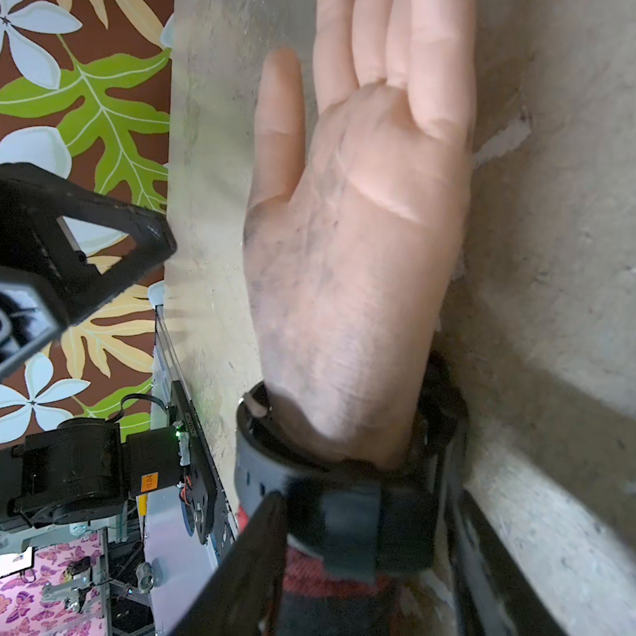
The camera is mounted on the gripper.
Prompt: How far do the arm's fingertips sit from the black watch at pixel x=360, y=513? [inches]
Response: 0.3

